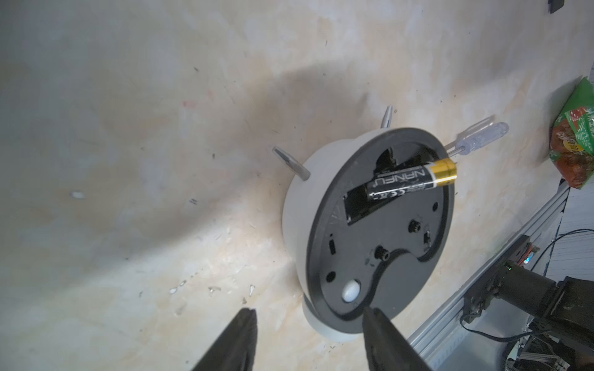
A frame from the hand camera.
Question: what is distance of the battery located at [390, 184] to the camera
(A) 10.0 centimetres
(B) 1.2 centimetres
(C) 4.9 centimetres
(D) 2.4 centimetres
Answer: A

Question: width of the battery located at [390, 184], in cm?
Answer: 1.1 centimetres

